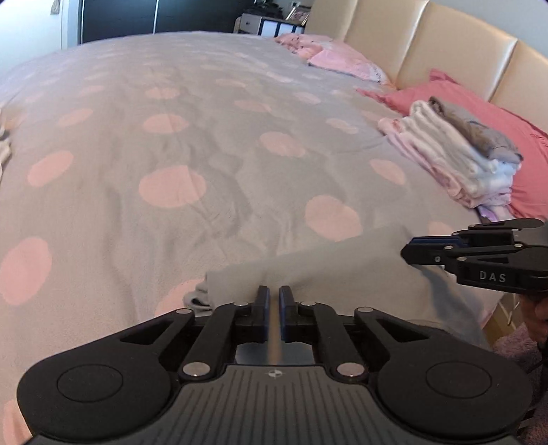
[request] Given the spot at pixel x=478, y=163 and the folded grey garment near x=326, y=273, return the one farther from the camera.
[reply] the spot at pixel x=478, y=163
